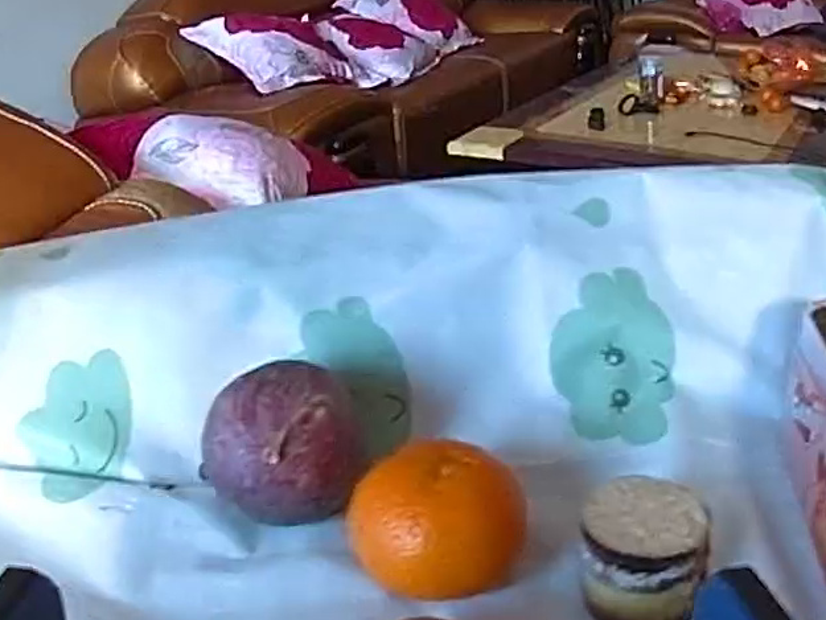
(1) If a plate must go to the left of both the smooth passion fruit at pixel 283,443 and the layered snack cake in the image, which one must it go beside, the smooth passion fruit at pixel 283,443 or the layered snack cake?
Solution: The smooth passion fruit
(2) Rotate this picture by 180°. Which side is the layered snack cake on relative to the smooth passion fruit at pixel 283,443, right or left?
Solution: Left
